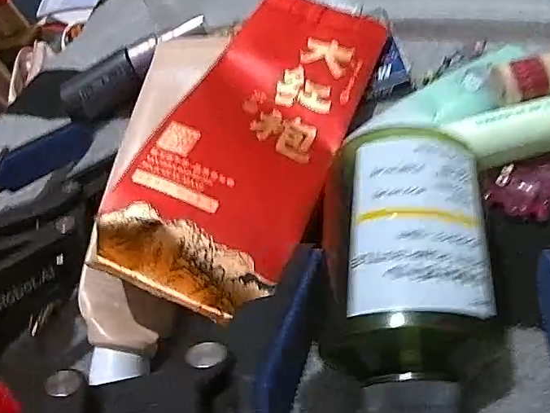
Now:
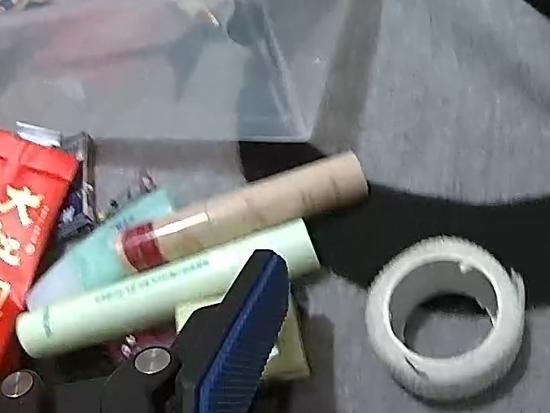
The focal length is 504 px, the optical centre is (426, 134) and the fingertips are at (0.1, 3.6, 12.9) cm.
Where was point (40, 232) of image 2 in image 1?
[354, 83]
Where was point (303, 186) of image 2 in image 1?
out of view
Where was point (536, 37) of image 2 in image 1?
out of view
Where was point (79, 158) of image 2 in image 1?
[385, 26]
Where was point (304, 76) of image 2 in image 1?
out of view
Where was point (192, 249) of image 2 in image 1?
out of view
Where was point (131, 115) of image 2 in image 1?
[428, 1]
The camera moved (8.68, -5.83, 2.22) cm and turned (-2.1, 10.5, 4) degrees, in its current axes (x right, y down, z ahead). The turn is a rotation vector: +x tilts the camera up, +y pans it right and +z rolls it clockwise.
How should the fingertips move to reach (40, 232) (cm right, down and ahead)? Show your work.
Same point in image 1: (354, 83)
Lens distortion: too large to triangulate
Estimated depth ≈ 14.5 cm
Right of the camera ≈ -14.5 cm
Down from the camera ≈ 3.7 cm
From the fingertips = (right, down, depth) - fingertips = (-14.5, 3.7, 14.5) - (0.1, 3.6, 12.9) = (-14.6, 0.1, 1.6) cm
Is that point where the fingertips would close? no
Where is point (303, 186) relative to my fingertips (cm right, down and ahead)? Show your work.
Same point in image 1: out of view, so can't triangulate
Estimated depth ≈ 14.9 cm
Right of the camera = (x - centre x) · depth / focal length = (303 - 426) · 14.9 / 504 = -3.6 cm
Down from the camera = (y - centre y) · depth / focal length = (186 - 134) · 14.9 / 504 = 1.5 cm
From the fingertips = (right, down, depth) - fingertips = (-3.6, 1.5, 14.9) - (0.1, 3.6, 12.9) = (-3.7, -2.1, 2.0) cm
Is that point where the fingertips would close? no
